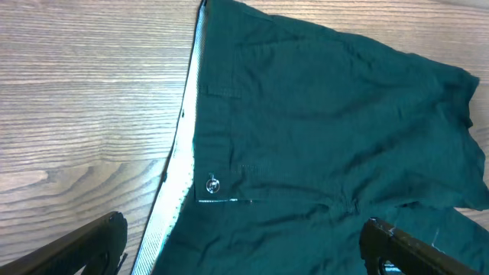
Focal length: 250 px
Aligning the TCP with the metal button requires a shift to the left.
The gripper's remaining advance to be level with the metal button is 0.161 meters.
